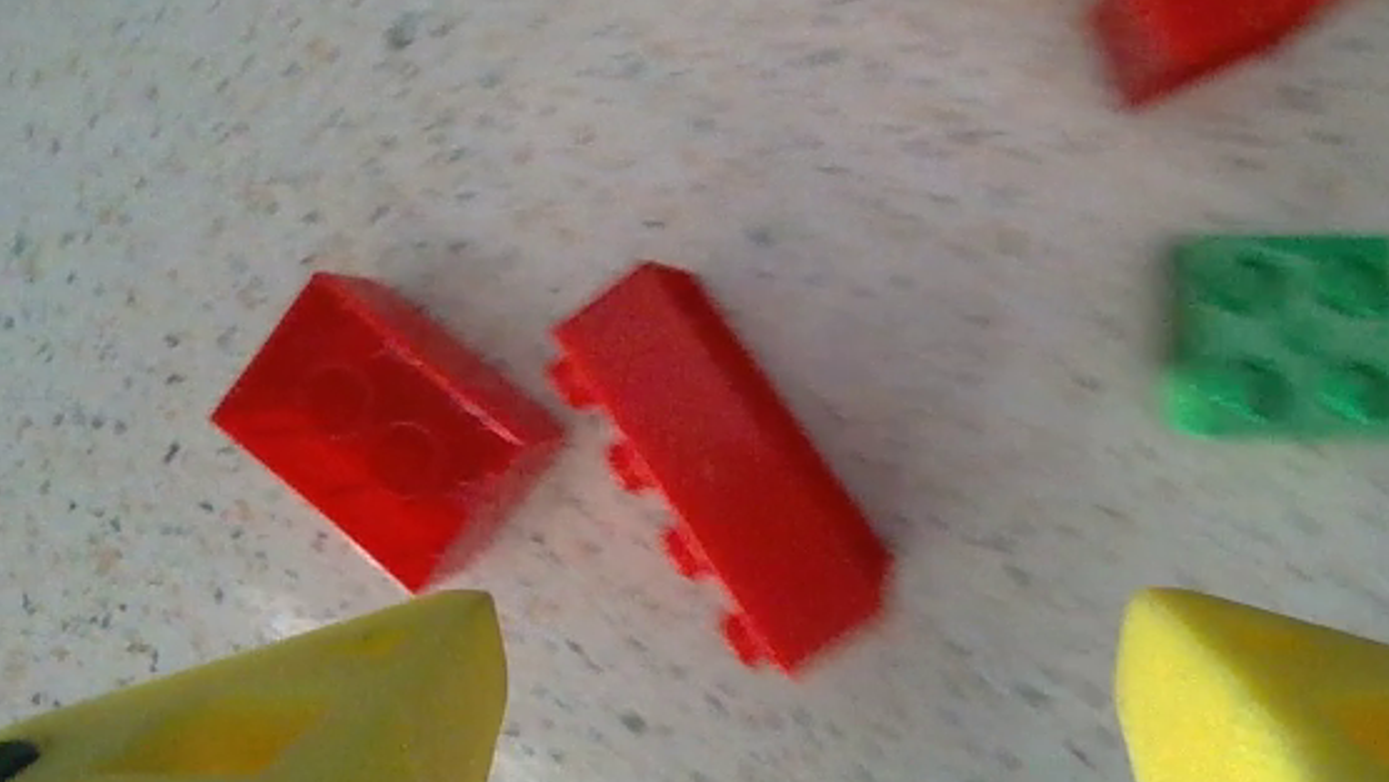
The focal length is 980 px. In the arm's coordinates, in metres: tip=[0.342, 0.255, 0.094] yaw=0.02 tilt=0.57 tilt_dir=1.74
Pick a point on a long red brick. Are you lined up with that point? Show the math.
Long red brick: pixel (720, 465)
Where the gripper would land: (840, 546)
Gap right in the image ≈ -0.018 m
Gap up in the image ≈ 0.012 m
Image right, in the arm's axes = (cos(yaw), sin(yaw)) = (cos(0.02), sin(0.02)) = (1.000, 0.020)
Image up, in the arm's axes = (-sin(yaw), cos(yaw)) = (-0.020, 1.000)
Move = gap right * image right + gap up * image up = -0.018 * (1.000, 0.020) + 0.012 * (-0.020, 1.000) = (-0.018, 0.012) m
Goal = tip + move = (0.342, 0.255) + (-0.018, 0.012) = (0.324, 0.267) m
Length of the move = sqrt((-0.018)^2 + 0.012^2) = 0.022 m
Lined up (within 0.02 m)? 0.022 >= 0.02, so no
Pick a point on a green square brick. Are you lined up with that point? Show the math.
Green square brick: pixel (1290, 331)
Where the gripper would land: (840, 546)
Gap right in the image ≈ 0.069 m
Gap up in the image ≈ 0.031 m
Image right, in the arm's axes = (cos(yaw), sin(yaw)) = (cos(0.02), sin(0.02)) = (1.000, 0.020)
Image up, in the arm's axes = (-sin(yaw), cos(yaw)) = (-0.020, 1.000)
Move = gap right * image right + gap up * image up = 0.069 * (1.000, 0.020) + 0.031 * (-0.020, 1.000) = (0.068, 0.032) m
Goal = tip + move = (0.342, 0.255) + (0.068, 0.032) = (0.410, 0.287) m
Length of the move = sqrt(0.068^2 + 0.032^2) = 0.075 m
Lined up (within 0.02 m)? 0.075 >= 0.02, so no
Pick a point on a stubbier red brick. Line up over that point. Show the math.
Stubbier red brick: pixel (385, 423)
Where the gripper would land: (840, 546)
Gap right in the image ≈ -0.075 m
Gap up in the image ≈ 0.018 m
Image right, in the arm's axes = (cos(yaw), sin(yaw)) = (cos(0.02), sin(0.02)) = (1.000, 0.020)
Image up, in the arm's axes = (-sin(yaw), cos(yaw)) = (-0.020, 1.000)
Move = gap right * image right + gap up * image up = -0.075 * (1.000, 0.020) + 0.018 * (-0.020, 1.000) = (-0.075, 0.016) m
Goal = tip + move = (0.342, 0.255) + (-0.075, 0.016) = (0.267, 0.271) m
Length of the move = sqrt((-0.075)^2 + 0.016^2) = 0.077 m
Lined up already (within 0.02 m)? 0.077 >= 0.02, so no
